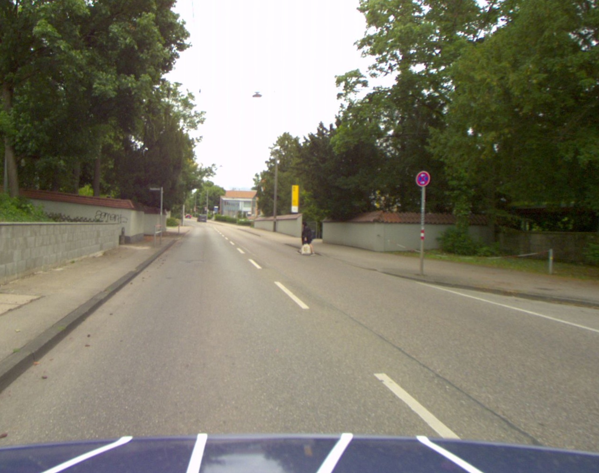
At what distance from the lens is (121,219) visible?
2056 centimetres

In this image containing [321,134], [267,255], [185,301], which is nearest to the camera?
[185,301]

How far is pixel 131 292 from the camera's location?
8.99m

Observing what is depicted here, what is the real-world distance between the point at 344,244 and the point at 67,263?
718 inches

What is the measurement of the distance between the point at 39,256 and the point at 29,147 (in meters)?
6.98

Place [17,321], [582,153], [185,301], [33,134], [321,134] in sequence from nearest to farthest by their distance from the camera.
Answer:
[17,321] → [185,301] → [582,153] → [33,134] → [321,134]

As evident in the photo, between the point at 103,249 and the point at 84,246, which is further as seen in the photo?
the point at 103,249

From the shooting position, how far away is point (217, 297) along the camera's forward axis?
8.92m

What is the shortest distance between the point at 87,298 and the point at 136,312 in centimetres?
116

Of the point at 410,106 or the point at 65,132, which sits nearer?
the point at 65,132

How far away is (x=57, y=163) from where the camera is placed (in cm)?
1504

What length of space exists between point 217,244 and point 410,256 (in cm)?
1021

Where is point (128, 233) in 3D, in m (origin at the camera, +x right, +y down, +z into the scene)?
(-8.92, -0.15, 20.77)

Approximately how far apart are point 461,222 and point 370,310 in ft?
53.1

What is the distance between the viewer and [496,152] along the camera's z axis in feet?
46.8

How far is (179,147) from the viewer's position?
82.6ft

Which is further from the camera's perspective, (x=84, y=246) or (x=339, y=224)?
(x=339, y=224)

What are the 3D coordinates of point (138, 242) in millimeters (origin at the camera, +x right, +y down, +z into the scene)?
(-9268, 362, 22936)

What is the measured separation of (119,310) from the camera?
734 centimetres

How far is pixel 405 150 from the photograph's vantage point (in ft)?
91.2

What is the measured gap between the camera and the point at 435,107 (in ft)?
85.0

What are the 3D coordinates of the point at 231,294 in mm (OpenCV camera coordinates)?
(-1512, 1224, 8974)

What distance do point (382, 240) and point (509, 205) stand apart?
7464 mm
